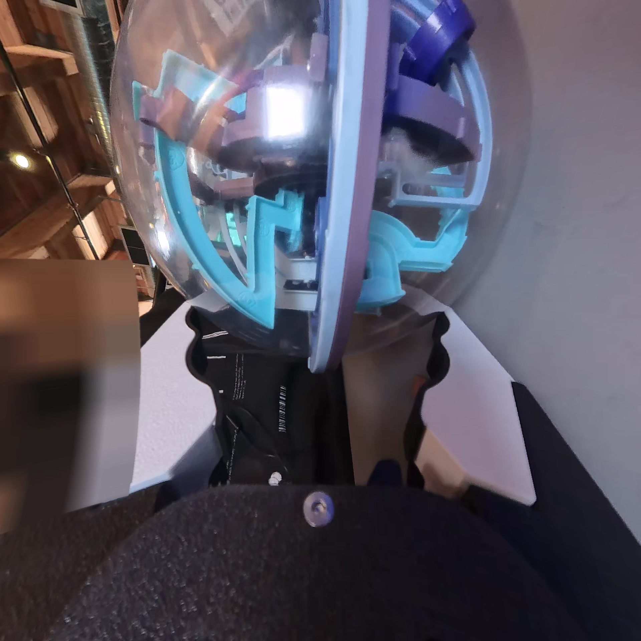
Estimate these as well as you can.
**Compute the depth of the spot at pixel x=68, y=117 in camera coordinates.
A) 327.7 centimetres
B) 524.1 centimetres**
A

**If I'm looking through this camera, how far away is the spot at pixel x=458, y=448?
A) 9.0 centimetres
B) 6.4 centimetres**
B

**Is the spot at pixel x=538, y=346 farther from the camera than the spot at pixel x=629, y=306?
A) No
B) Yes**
B

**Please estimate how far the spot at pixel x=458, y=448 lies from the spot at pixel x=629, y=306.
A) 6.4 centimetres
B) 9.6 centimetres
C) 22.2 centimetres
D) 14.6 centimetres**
A

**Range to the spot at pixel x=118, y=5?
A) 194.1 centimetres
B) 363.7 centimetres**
B

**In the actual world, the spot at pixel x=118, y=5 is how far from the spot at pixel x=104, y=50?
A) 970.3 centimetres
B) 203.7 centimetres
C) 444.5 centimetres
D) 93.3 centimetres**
B

